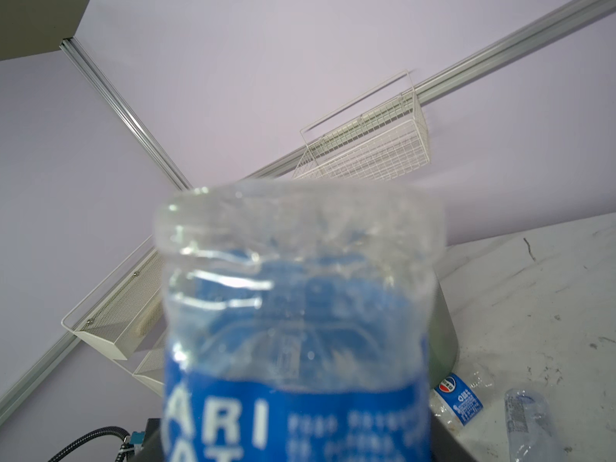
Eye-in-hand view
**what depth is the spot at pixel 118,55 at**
about 26.4 inches

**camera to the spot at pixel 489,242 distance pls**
about 25.8 inches

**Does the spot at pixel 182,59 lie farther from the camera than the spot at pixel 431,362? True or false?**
true

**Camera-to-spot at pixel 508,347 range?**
about 19.0 inches

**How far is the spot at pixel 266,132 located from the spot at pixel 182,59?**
about 10.4 inches

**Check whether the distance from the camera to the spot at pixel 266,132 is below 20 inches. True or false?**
false

